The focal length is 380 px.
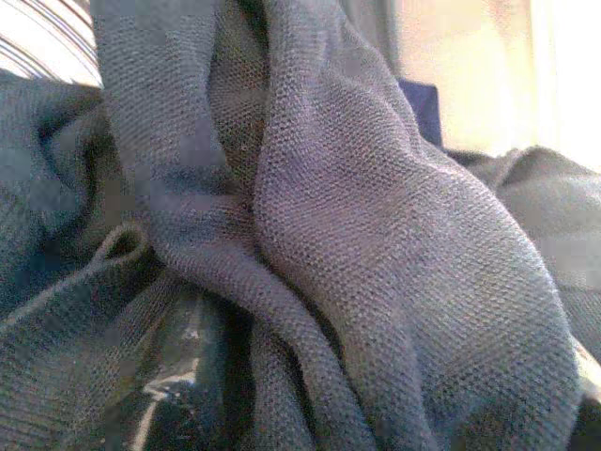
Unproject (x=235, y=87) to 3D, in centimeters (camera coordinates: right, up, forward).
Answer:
(-1.4, 2.9, 8.2)

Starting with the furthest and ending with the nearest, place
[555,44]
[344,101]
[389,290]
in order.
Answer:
[555,44], [344,101], [389,290]

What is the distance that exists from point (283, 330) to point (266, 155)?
32mm

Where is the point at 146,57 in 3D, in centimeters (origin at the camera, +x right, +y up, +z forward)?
(-2.9, 3.1, 7.0)

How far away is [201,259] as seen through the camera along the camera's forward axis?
69 millimetres

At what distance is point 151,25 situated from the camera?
2.79 inches

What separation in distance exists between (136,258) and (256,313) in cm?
3.3

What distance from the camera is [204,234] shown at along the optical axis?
7.2 cm

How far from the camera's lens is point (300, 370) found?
0.060 metres

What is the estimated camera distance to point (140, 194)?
70 millimetres

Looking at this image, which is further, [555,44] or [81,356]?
[555,44]

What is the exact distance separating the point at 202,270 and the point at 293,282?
0.054 ft

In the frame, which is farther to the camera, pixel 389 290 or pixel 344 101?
pixel 344 101

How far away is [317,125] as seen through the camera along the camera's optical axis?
0.255 feet

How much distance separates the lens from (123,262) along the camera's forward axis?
0.080 meters

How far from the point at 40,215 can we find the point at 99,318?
2.6 centimetres

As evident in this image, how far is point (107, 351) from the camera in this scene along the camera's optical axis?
0.071 metres

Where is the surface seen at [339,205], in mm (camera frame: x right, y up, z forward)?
(7, 3, 71)

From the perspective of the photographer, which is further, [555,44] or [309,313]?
[555,44]

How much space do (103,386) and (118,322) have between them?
13mm

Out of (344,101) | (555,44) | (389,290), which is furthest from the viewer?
(555,44)

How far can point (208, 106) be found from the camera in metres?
0.075

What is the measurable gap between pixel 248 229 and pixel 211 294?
0.014 meters
